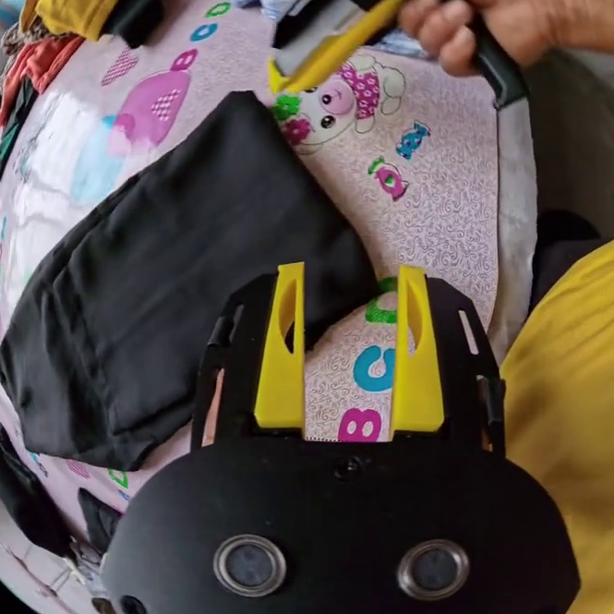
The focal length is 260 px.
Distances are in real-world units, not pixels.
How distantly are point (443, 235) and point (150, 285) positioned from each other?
31.2 cm

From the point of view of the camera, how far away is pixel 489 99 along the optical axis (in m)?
0.190

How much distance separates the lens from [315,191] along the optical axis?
8.61 inches

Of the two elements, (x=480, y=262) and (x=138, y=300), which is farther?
(x=138, y=300)

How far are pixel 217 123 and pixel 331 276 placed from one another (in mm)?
203

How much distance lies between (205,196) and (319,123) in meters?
0.144

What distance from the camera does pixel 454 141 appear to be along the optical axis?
0.682 feet

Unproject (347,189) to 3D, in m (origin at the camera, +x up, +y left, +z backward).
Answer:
(0.114, -0.038, -0.233)

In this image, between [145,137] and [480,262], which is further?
[145,137]

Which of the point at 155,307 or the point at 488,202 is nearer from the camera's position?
the point at 488,202

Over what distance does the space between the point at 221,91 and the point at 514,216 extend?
0.382m

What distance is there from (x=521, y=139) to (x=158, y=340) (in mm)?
484

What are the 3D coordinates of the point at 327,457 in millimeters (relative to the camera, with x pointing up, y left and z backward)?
(-34, -4, -54)

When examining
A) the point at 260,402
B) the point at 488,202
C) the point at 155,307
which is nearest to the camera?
the point at 260,402

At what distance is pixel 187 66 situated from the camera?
0.818 feet

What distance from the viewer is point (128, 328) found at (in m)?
0.275

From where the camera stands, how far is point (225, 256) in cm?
24.5

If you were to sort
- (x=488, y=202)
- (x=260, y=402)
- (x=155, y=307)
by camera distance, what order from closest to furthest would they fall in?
(x=260, y=402)
(x=488, y=202)
(x=155, y=307)

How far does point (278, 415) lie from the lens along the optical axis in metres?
0.070

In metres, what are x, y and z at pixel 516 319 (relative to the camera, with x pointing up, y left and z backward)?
(-0.021, -0.219, -0.217)

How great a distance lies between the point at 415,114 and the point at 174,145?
11.36 inches

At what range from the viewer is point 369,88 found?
8.53 inches

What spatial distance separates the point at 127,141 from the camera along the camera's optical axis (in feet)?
0.888
